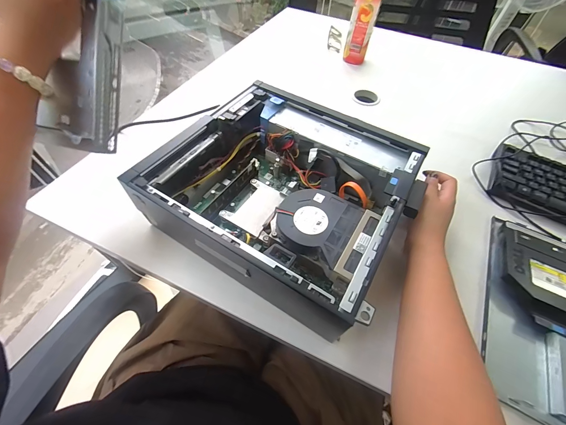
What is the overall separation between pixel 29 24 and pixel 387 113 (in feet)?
1.924

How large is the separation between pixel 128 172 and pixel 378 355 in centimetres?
37.4

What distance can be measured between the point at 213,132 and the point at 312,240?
236 mm

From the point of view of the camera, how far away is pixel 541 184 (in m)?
0.445

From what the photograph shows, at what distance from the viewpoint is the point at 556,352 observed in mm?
304

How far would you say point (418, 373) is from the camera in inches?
10.22

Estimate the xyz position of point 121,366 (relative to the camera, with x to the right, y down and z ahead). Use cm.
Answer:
(-28.1, 26.7, 45.2)

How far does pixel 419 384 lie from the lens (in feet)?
0.834

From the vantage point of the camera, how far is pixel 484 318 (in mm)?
331

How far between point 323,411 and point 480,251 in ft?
1.121

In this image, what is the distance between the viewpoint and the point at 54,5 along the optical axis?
244 millimetres

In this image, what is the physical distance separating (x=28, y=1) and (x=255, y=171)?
301 millimetres

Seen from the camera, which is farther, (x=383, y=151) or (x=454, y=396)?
(x=383, y=151)

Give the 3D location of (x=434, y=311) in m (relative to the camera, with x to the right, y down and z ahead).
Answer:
(0.165, 0.108, 0.286)

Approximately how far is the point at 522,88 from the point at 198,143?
106.4 cm

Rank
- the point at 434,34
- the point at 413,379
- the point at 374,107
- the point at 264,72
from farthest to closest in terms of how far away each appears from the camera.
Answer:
the point at 434,34
the point at 264,72
the point at 374,107
the point at 413,379

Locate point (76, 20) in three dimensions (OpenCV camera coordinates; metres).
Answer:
(-0.209, -0.194, 0.262)

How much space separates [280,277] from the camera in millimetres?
266

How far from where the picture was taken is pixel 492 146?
0.526 m

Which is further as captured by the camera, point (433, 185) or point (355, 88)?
point (355, 88)

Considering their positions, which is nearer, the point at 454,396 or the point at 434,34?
the point at 454,396

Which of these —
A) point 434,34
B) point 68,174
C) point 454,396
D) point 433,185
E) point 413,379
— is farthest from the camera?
point 434,34

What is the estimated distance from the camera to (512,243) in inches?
14.99
